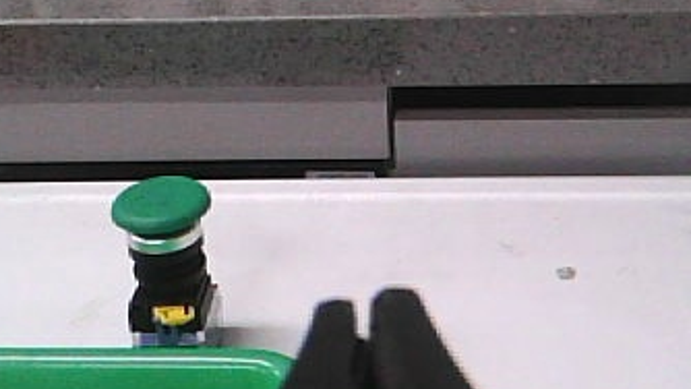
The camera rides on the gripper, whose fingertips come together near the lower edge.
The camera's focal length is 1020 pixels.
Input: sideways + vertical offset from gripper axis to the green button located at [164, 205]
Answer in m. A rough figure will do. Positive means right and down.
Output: -0.08, 0.11
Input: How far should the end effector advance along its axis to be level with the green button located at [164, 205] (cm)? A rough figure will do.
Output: 25
